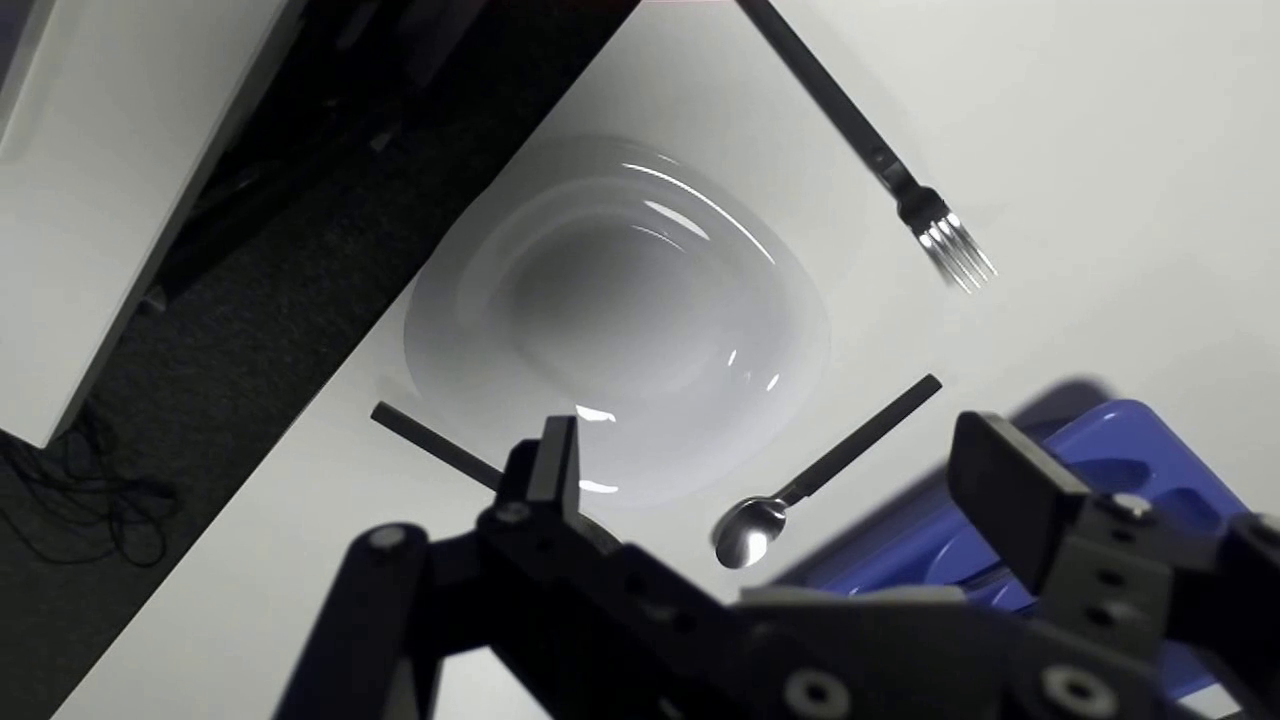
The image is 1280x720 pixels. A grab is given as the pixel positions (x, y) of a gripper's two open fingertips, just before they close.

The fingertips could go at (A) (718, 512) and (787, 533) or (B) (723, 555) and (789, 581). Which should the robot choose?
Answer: A

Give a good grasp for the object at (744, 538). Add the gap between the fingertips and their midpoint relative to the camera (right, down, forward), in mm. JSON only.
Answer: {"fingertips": [[709, 518], [779, 548]], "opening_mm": 59, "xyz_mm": [82, 124, 485]}

